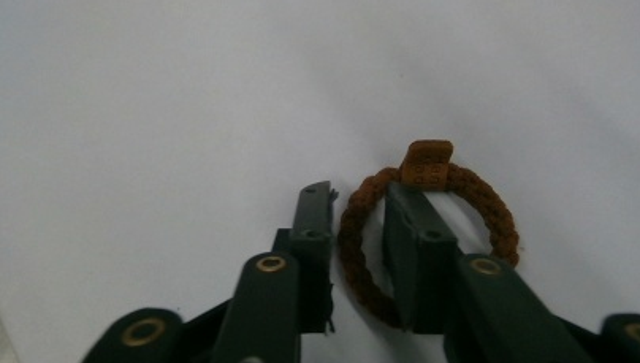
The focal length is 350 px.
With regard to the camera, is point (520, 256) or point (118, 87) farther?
point (118, 87)

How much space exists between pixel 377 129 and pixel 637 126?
0.081 meters

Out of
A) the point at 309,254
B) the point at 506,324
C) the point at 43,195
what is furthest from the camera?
the point at 43,195

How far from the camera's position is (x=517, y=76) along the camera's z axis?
0.115 metres

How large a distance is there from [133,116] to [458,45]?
12.0cm

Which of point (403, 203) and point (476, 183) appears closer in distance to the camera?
point (403, 203)

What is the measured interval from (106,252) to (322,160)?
80mm

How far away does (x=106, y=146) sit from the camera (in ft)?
0.415

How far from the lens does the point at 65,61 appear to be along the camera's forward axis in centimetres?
13.7

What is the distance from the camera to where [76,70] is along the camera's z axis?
0.445 feet

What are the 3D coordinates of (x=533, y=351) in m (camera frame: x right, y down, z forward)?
(0.028, 0.022, 0.045)

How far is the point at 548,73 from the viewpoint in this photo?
0.373ft

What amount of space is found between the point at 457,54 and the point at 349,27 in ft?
0.130

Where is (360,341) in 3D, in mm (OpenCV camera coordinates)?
(12, 48, 102)

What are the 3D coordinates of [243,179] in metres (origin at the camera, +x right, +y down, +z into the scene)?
(-0.026, -0.001, 0.118)

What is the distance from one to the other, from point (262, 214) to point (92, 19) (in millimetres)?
110

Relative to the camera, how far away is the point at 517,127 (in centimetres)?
11.1

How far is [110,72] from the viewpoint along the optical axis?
134 millimetres

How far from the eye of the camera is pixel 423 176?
107 mm

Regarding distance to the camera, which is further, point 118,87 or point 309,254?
point 118,87

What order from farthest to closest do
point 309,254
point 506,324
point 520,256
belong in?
point 520,256
point 309,254
point 506,324

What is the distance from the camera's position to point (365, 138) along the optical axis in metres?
0.116
